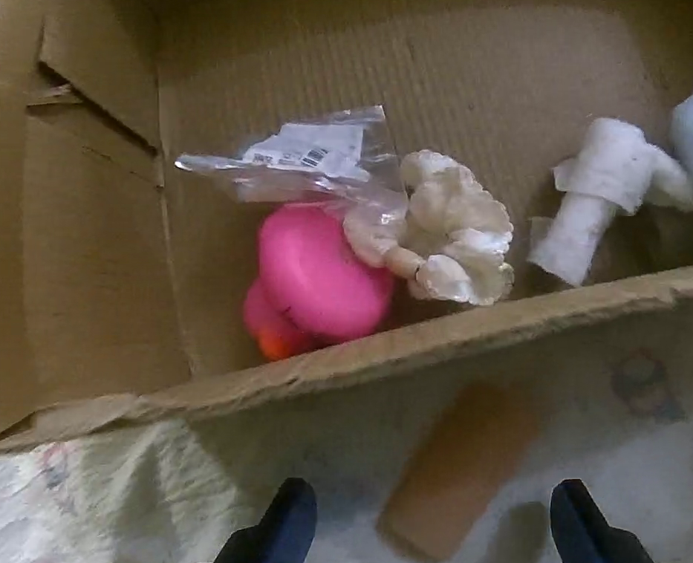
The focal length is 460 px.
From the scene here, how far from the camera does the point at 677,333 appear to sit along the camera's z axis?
123mm

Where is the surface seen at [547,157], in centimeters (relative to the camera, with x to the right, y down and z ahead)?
(6.9, -4.7, 15.0)

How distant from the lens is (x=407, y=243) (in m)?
0.120

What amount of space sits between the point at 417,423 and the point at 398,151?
3.65 inches

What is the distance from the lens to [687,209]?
0.403ft

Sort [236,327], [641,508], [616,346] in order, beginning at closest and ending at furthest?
[641,508]
[616,346]
[236,327]

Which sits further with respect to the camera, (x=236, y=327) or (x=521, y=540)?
(x=236, y=327)

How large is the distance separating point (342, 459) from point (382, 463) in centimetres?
1.1

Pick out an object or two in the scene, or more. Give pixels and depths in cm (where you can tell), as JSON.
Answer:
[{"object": "orange block", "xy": [460, 468], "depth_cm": 11.6}, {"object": "clear plastic bag", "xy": [298, 156]}, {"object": "pink rubber duck", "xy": [312, 275], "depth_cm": 11.8}, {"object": "white cloth roll", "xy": [596, 202], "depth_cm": 12.4}, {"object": "cream scrunchie", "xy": [454, 230], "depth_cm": 11.0}, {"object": "open cardboard box", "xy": [437, 351], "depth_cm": 5.4}]

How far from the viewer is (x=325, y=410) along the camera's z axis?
12.9 centimetres

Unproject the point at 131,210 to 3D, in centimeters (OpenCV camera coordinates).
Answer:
(-7.3, -2.6, 14.3)

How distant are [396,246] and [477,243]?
0.076 feet

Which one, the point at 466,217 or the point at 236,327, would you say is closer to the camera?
the point at 466,217

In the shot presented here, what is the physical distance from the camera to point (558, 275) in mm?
127

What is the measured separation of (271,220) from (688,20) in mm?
220

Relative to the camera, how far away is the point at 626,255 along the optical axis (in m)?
0.136

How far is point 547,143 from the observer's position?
151 millimetres

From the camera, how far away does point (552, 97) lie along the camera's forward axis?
15.5 cm
